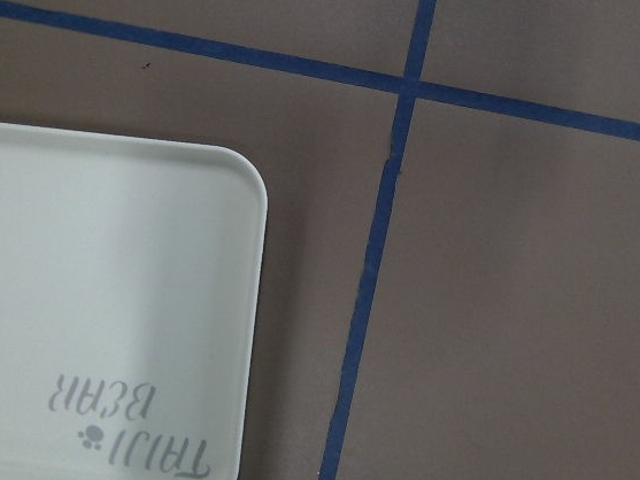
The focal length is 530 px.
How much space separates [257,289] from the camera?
0.326 meters

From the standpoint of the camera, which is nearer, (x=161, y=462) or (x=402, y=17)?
(x=402, y=17)

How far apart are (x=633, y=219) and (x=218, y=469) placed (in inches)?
11.58

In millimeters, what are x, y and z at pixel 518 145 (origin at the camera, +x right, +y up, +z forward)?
(119, 57, 313)

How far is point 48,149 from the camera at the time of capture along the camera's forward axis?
329mm

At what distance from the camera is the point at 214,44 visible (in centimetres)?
32.1

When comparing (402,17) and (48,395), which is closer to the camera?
(402,17)

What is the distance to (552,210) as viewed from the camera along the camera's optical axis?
0.314 meters

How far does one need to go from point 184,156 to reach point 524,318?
22.8cm

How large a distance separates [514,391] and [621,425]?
0.223 feet

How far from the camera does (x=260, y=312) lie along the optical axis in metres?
0.328

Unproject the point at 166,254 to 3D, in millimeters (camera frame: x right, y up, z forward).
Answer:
(-94, -9, 329)

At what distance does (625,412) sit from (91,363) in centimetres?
32.9

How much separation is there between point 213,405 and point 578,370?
0.224 meters

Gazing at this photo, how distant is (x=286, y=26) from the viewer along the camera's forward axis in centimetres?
31.8

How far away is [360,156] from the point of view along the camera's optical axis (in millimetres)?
319

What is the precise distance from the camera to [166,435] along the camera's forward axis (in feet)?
1.101

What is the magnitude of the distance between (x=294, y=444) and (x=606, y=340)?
0.656 ft

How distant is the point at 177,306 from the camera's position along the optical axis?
33.0cm

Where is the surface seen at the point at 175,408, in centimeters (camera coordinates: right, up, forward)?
(-8.9, -10.4, 33.4)
